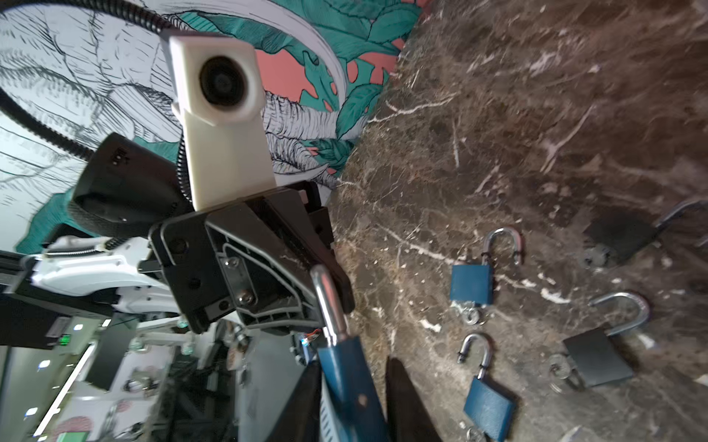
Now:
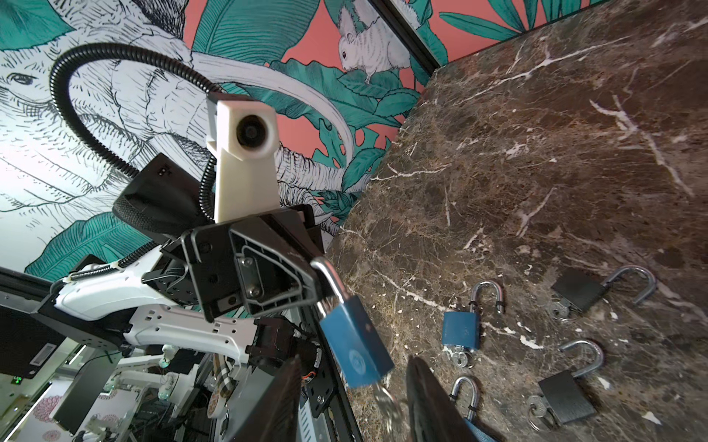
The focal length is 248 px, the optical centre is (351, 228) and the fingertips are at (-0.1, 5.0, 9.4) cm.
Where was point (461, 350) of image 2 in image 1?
[471, 306]
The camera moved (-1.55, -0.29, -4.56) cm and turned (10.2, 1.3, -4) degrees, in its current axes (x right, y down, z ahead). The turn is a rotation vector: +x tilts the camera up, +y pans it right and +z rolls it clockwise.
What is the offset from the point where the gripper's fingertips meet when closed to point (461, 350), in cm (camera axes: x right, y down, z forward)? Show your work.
In image 1: (471, 306)
Lens distortion: small, but non-square pixels can throw off triangulation
Depth by eye ~ 30.1 cm
Right of the camera ~ 13.4 cm
Down from the camera ~ 13.8 cm
From the fingertips = (right, down, depth) - fingertips = (13.4, 13.8, 30.1) - (-0.1, 5.0, 9.4) = (13.5, 8.8, 20.7) cm
Between the fingers? no
